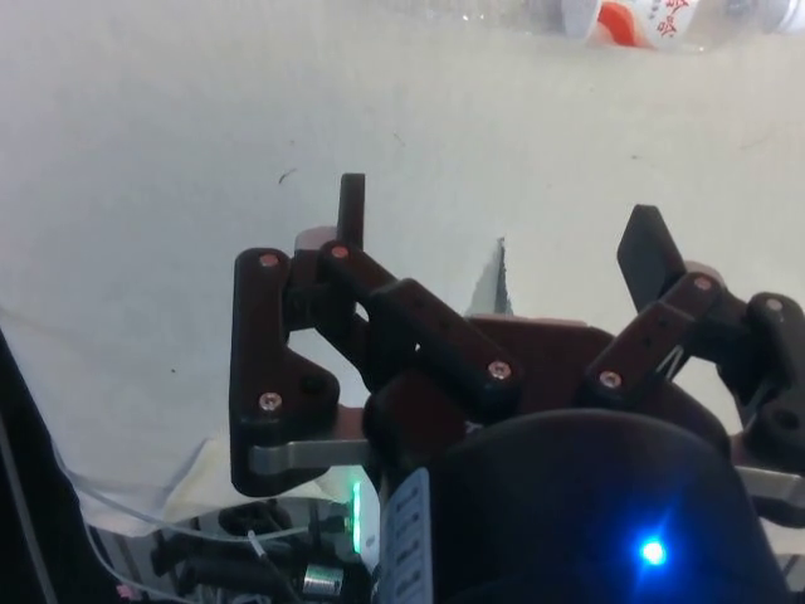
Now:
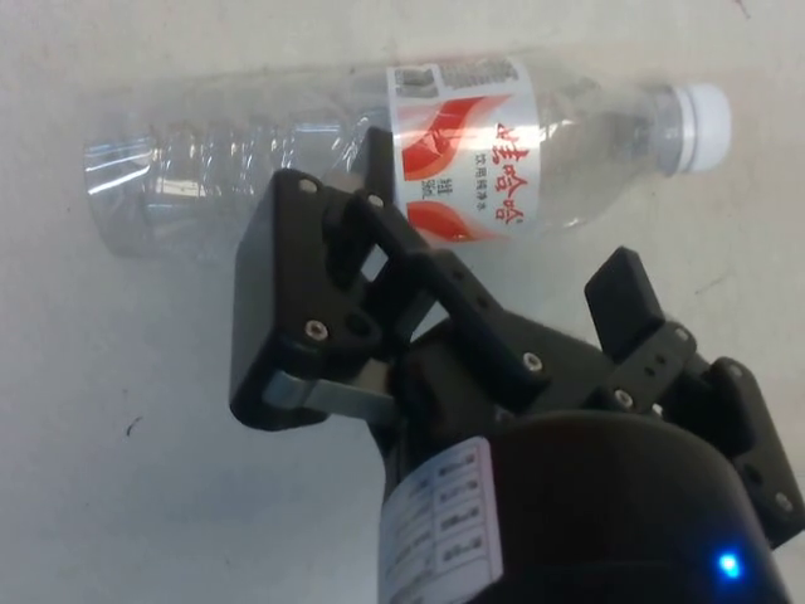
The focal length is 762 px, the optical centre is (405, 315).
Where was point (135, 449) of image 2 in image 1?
[280, 197]
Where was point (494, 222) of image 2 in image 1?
[655, 32]
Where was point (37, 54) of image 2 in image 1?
out of view
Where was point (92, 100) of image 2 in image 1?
out of view
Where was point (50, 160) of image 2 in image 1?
out of view
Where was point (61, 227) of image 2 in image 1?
out of view
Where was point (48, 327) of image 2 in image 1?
[255, 71]
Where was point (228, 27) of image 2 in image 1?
out of view
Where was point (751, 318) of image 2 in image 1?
[774, 179]
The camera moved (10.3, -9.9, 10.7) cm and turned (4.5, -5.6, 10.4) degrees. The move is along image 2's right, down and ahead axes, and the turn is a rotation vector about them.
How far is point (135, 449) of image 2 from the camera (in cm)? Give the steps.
Same point in image 1: (280, 197)
Lens distortion: small
Corrected for the turn = (280, 197) rotated by (-4.5, 5.6, -10.4) degrees = (342, 276)
Parallax in x = 342 - 135 = 207 px
Pixels from centre = 342 - 405 = -63 px
Depth = (focal length * move right - pixels from centre * move ahead) / parallax = (762 * 10.3 - (-63) * 10.7) / 207 = (7848.6 - (-674.1)) / 207 = 8522.7 / 207 = 41.2 cm
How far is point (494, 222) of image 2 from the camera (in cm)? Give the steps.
Same point in image 1: (655, 32)
Lens distortion: small
Corrected for the turn = (655, 32) rotated by (-4.5, 5.6, -10.4) degrees = (681, 43)
Parallax in x = 681 - 494 = 187 px
Pixels from centre = 681 - 405 = 276 px
Depth = (focal length * move right - pixels from centre * move ahead) / parallax = (762 * 10.3 - 276 * 10.7) / 187 = (7848.6 - 2953.2) / 187 = 4895.4 / 187 = 26.2 cm
